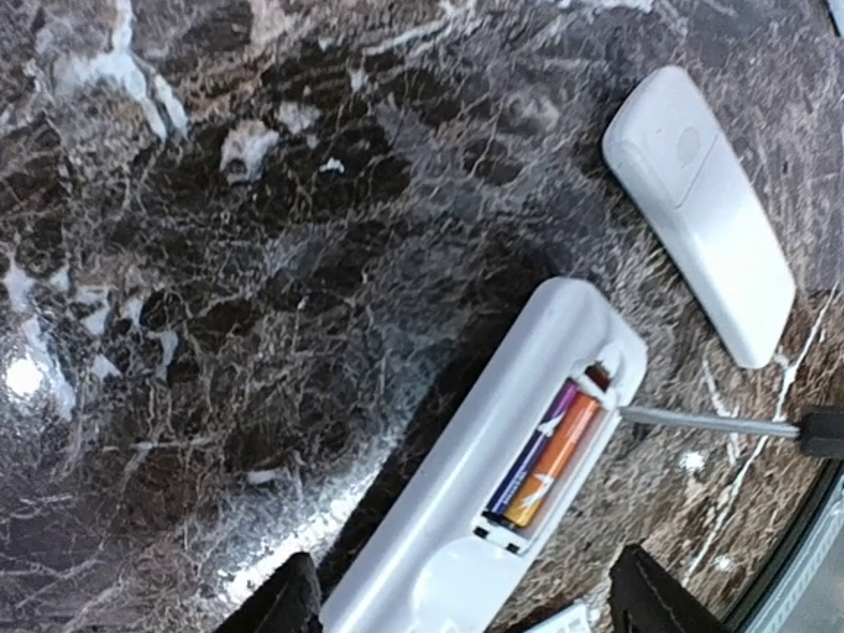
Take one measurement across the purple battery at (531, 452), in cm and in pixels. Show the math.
Actual size ≈ 4.2 cm
Edges: (493, 513), (574, 384)
Size in pixels = sqrt((574 - 493)^2 + (513 - 384)^2) = 152 px
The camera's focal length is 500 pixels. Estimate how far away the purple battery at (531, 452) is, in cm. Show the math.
Distance from the camera = focal length * actual size / size in pixels = 500 * 4.2 / 152 = 13.8 cm
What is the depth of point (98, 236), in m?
0.096
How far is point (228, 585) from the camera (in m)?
0.113
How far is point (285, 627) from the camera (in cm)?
7.3
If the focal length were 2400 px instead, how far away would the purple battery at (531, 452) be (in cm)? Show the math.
Distance from the camera = focal length * actual size / size in pixels = 2400 * 4.2 / 152 = 66.3 cm
